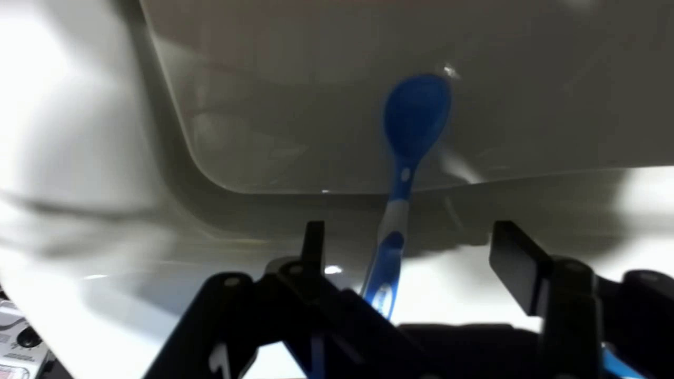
How far away does the spot at 361,180 sit from the point where this was shot, in cm? Just the number. -> 17.7
7 cm: is the spot at 200,17 farther than that from the camera? (Y/N) -> Y
How far would I have to move to get from the spot at 361,180 to the spot at 610,171 in a straight line, in cm? Just the number. -> 11.0
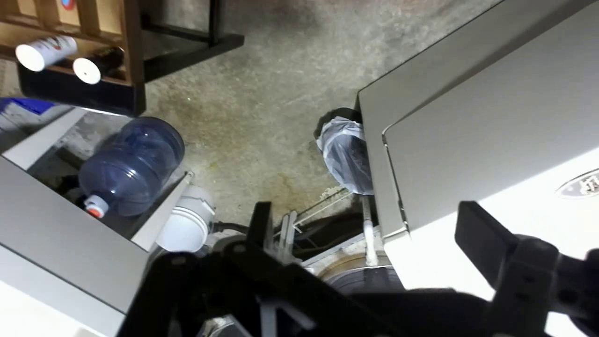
How far away does the spot at 539,65 sit from the point where this was shot, in cm? Just the number. -> 74.6
260 cm: is the spot at 362,134 farther than that from the camera? (Y/N) -> N
How far would I have to move to get from the spot at 394,39 to the spot at 164,24 in a straight line, in cm? Just the number. -> 85.4
